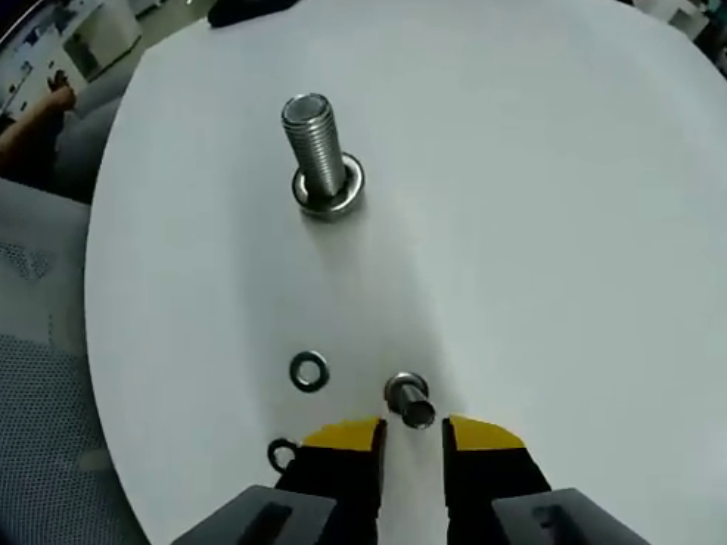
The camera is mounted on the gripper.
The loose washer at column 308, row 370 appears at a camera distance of 0.137 m.
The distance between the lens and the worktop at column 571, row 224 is 0.146 m.
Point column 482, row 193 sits 0.155 m from the camera.
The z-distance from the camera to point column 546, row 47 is 0.197 m.
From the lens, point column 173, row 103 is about 0.207 m away.
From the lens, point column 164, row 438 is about 0.132 m away.
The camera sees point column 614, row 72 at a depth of 0.188 m.
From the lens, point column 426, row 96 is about 0.179 m away.
